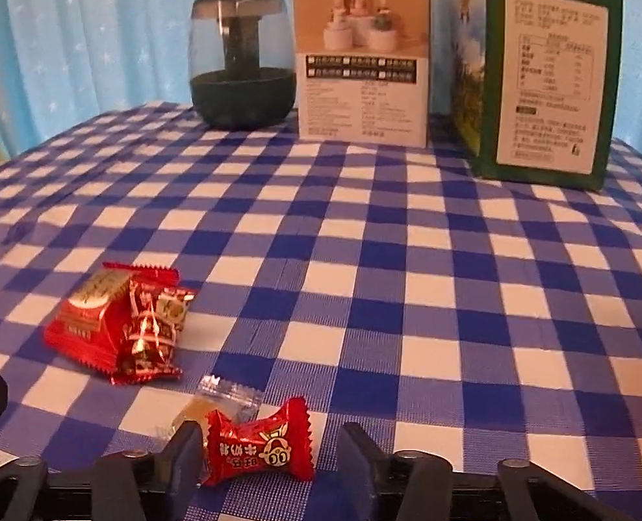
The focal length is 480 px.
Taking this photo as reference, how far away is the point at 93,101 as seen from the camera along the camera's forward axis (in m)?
1.01

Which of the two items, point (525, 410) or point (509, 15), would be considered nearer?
point (525, 410)

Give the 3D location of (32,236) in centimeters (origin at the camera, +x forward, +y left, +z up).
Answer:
(32.3, 21.7, 2.4)

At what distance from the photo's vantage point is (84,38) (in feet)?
3.09

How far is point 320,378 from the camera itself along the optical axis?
0.676 feet

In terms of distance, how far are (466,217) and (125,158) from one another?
0.33 meters

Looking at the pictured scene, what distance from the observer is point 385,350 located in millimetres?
221

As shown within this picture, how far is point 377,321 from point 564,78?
0.28 m

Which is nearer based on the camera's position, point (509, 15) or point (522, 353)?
point (522, 353)

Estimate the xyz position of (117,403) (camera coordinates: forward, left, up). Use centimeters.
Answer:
(19.0, 8.7, -6.0)

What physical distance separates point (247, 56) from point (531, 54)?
32.0 centimetres

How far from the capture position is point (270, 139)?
0.50 m

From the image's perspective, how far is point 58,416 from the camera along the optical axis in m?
0.18

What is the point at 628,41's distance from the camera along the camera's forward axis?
20.73 inches

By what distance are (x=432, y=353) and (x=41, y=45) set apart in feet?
3.97

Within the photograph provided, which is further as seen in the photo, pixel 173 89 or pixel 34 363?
pixel 173 89

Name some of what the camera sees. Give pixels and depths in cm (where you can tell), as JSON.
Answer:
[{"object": "green box", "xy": [550, 75], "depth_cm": 34.9}, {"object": "white box", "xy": [364, 62], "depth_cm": 44.7}, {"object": "clear-wrapped tan candy", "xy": [208, 406]}, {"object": "dark glass humidifier", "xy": [242, 62]}, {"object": "blue-and-white checked cloth", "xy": [368, 270], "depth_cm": 27.7}, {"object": "small red wrapped candy", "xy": [260, 442], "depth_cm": 15.6}]

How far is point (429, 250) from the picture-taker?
296 millimetres
